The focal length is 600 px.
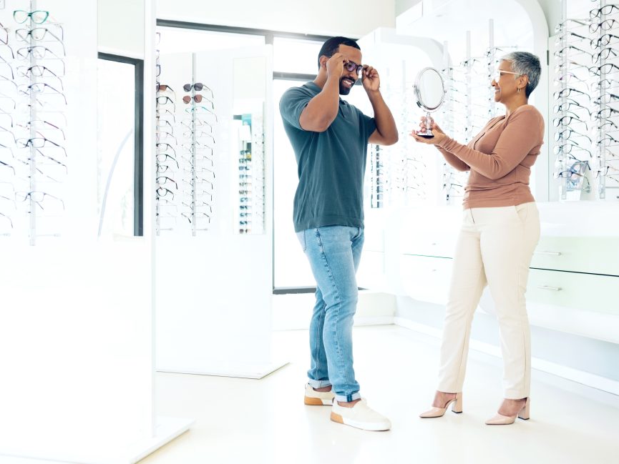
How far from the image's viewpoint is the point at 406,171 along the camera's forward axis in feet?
14.7

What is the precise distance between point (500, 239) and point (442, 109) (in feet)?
6.02

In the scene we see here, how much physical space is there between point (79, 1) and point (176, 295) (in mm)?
1754

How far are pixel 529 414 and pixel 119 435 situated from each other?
1.67 m

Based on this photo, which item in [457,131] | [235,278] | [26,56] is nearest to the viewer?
[26,56]

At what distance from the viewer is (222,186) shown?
3362mm

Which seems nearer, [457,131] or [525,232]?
[525,232]

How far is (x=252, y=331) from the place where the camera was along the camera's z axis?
3344mm

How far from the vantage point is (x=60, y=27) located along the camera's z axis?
2056mm

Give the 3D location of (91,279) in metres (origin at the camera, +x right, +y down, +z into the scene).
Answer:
(-0.76, 0.16, 2.10)

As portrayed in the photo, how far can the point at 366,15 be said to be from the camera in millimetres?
5169

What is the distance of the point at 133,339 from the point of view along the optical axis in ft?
7.03

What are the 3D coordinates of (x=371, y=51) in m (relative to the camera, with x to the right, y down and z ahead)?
(0.45, -1.32, 4.33)

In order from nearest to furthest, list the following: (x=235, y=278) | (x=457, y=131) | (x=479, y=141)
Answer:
(x=479, y=141) → (x=235, y=278) → (x=457, y=131)

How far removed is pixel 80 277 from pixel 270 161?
4.99 feet

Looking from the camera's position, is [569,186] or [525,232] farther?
[569,186]

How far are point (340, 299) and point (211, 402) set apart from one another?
88 centimetres

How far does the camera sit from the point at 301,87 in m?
2.46

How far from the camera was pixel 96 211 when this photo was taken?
208 cm

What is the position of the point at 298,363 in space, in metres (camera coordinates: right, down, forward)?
(-0.06, 0.79, 3.60)

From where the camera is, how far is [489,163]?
7.71 ft

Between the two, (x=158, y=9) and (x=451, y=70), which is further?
(x=158, y=9)

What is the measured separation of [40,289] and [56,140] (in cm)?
52
